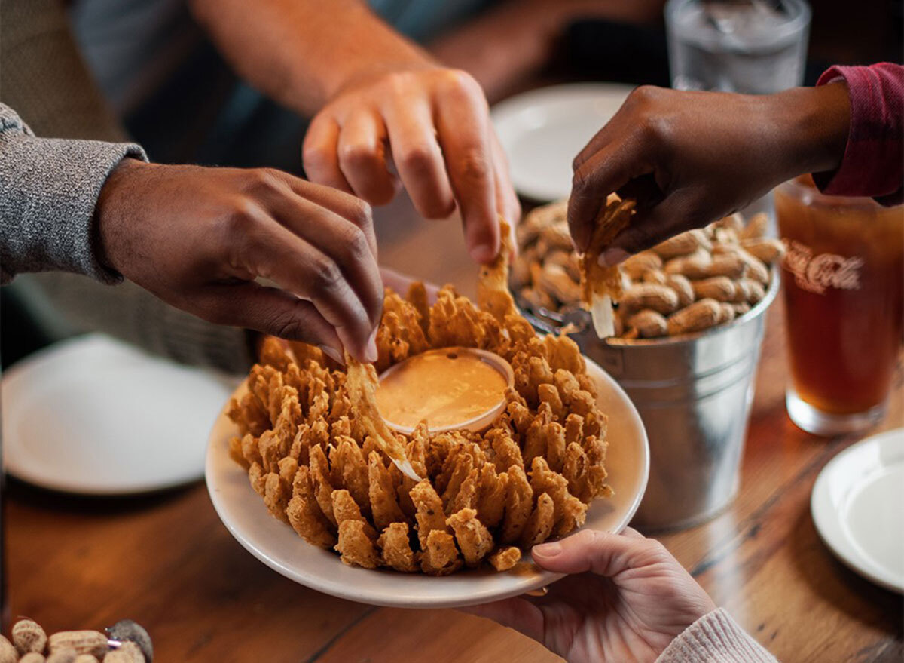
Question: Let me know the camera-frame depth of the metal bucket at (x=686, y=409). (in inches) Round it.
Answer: 37

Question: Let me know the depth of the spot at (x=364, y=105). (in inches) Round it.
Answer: 40

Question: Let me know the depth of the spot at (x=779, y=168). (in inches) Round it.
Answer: 34

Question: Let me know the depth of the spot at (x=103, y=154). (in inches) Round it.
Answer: 31

